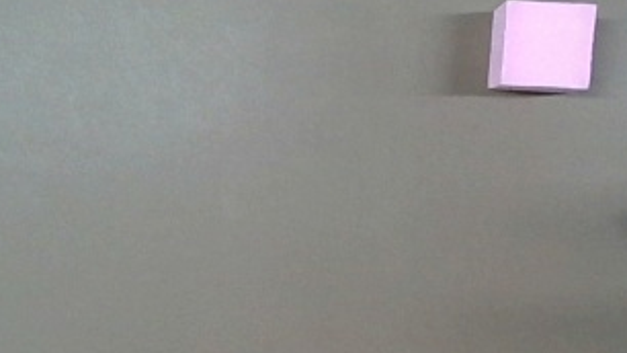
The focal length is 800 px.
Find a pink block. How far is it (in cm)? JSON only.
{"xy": [539, 37], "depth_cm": 55.2}
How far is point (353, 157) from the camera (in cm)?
62.2
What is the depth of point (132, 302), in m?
0.63
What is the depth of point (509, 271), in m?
0.63
